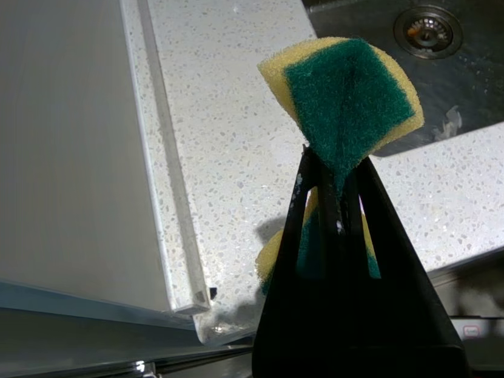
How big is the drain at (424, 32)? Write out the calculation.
Actual span ≈ 11.2 cm
Endpoints: (393, 32), (461, 32)
Span in pixels = 461 - 393 = 68 px
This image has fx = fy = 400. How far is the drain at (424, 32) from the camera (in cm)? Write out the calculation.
Distance from the camera = focal length × actual span / span in pixels = 400 × 11.2 / 68 = 65.9 cm
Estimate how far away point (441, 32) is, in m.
0.651
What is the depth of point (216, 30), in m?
0.358
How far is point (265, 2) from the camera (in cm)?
37.6
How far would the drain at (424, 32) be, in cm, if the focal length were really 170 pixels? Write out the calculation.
Distance from the camera = focal length × actual span / span in pixels = 170 × 11.2 / 68 = 28.0 cm
